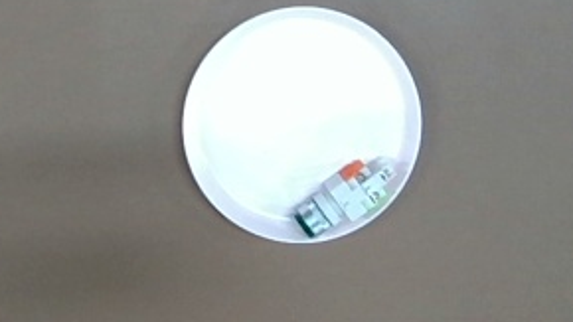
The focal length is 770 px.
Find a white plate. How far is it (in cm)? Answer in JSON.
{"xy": [303, 91], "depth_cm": 60.6}
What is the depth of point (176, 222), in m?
0.627
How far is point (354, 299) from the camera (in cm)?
63.1
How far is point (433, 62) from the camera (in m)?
0.604
